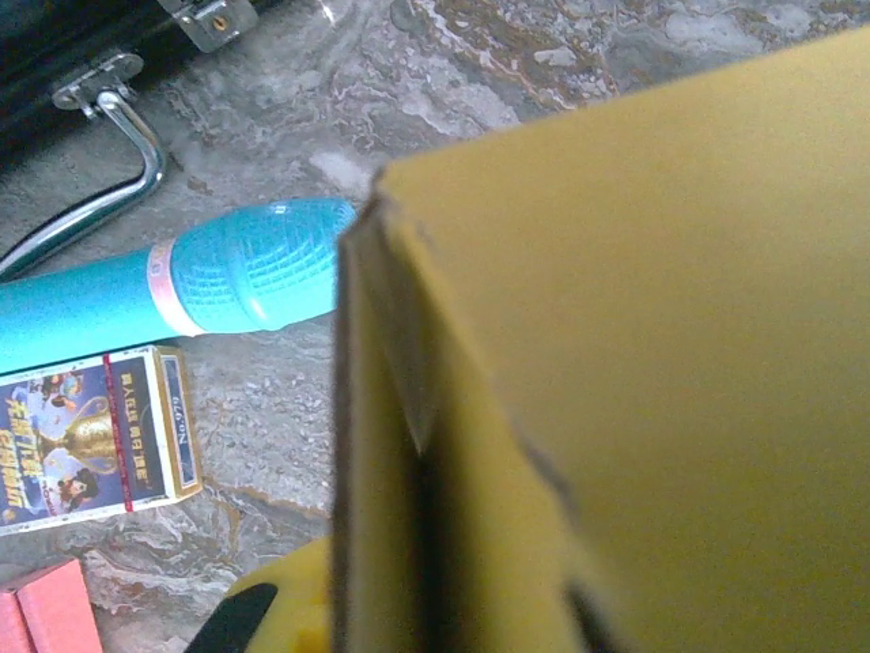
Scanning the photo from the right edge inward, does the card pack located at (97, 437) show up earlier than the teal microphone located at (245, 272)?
no
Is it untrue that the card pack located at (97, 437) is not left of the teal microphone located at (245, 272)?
yes
